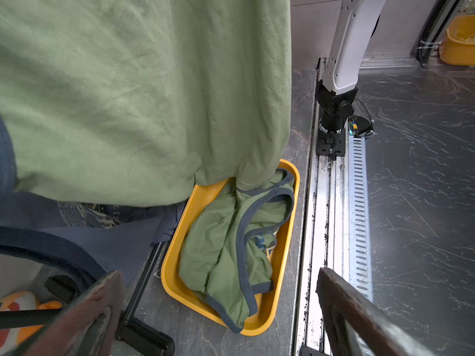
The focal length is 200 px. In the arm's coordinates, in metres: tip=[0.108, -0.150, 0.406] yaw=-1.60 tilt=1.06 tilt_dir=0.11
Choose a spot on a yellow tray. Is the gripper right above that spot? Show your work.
Yellow tray: at (258, 323)
Where the gripper would land: (265, 301)
Gap right in the image ≈ -0.017 m
Gap up in the image ≈ -0.032 m
Image right, in the arm's axes = (cos(yaw), sin(yaw)) = (cos(-1.60), sin(-1.60)) = (-0.029, -1.000)
Image up, in the arm's axes = (-sin(yaw), cos(yaw)) = (1.000, -0.029)
Move = gap right × image right + gap up × image up = -0.017 × (-0.029, -1.000) + (-0.032) × (1.000, -0.029) = (-0.032, 0.018) m
New position = tip + move = (0.108, -0.150) + (-0.032, 0.018) = (0.076, -0.132) m
Distance to move = √((-0.032)² + 0.018²) = 0.037 m
Lined up (within 0.02 m)? 0.037 ≥ 0.02, so no
